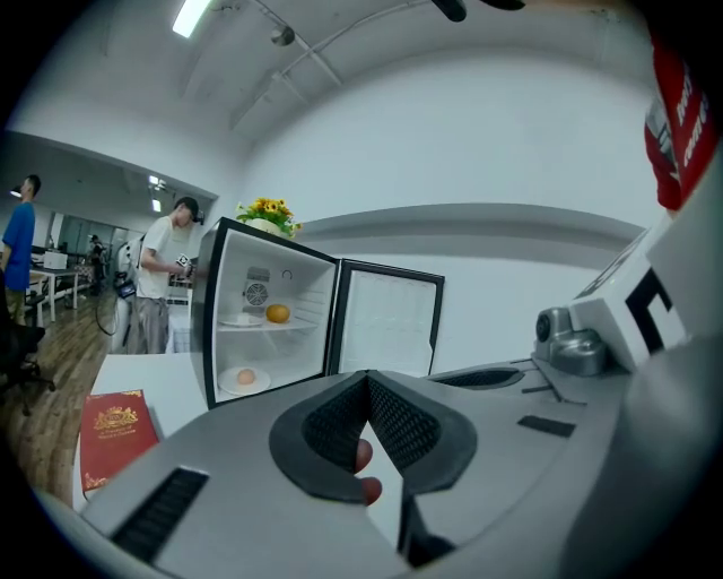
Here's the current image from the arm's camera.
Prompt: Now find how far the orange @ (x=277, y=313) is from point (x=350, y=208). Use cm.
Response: 56.8 cm

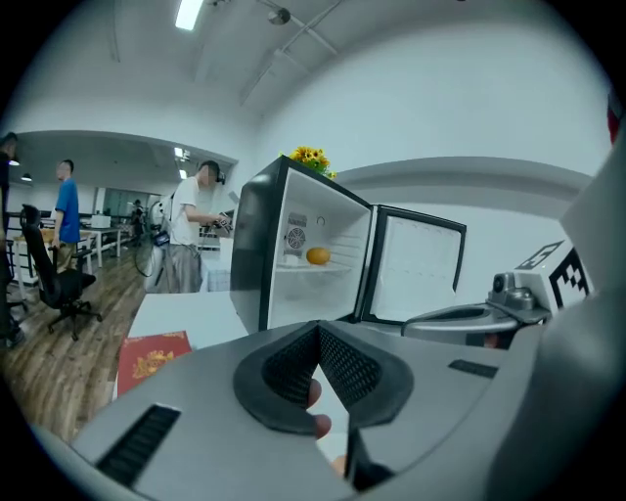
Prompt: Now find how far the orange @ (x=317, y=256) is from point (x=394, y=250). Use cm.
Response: 29.6 cm

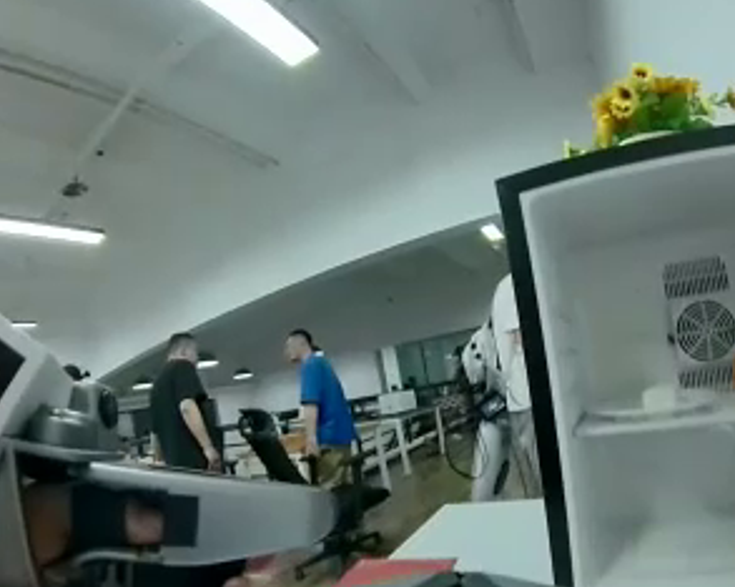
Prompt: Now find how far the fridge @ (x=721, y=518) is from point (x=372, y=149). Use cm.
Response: 335.9 cm

